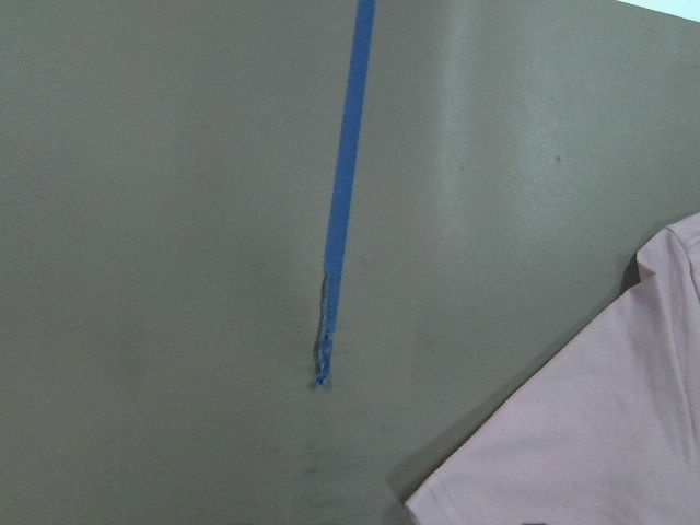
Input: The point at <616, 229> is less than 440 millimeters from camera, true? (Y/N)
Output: Y.
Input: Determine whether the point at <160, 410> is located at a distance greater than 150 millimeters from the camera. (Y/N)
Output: Y.
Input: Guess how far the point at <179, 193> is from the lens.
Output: 247 millimeters.
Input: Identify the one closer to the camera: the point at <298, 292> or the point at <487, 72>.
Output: The point at <298, 292>.
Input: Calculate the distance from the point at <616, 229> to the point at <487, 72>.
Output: 116 millimeters.
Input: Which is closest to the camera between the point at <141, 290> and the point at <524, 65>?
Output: The point at <141, 290>.
